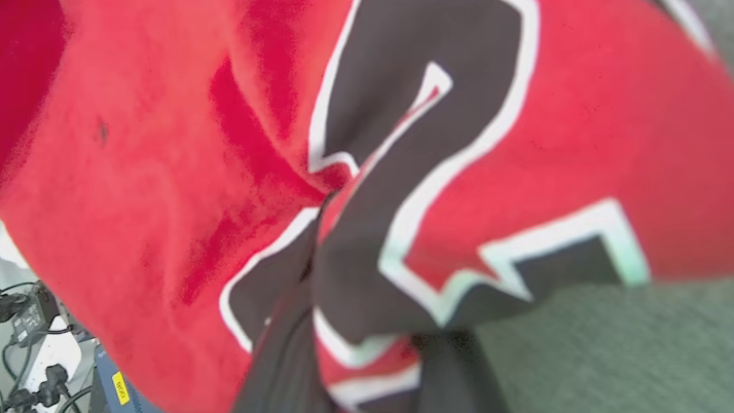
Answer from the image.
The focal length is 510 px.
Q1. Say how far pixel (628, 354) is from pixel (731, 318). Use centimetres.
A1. Approx. 1.9 cm

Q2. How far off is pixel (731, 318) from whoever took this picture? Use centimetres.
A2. Approx. 9.2 cm

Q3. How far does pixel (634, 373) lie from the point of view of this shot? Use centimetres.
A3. Approx. 10.2 cm

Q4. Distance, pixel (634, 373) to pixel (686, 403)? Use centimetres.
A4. Approx. 1.0 cm

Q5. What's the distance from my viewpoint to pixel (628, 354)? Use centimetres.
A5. Approx. 10.2 cm

